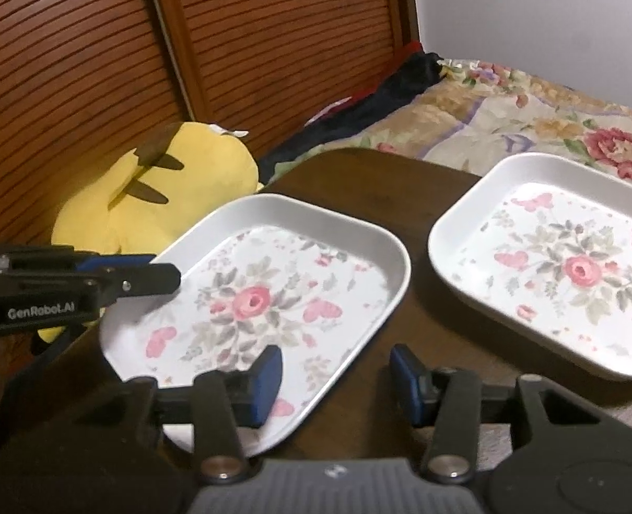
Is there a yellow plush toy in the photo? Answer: Yes, there is.
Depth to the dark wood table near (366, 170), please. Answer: about 0.295 m
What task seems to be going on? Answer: Handling floral trays with grippers
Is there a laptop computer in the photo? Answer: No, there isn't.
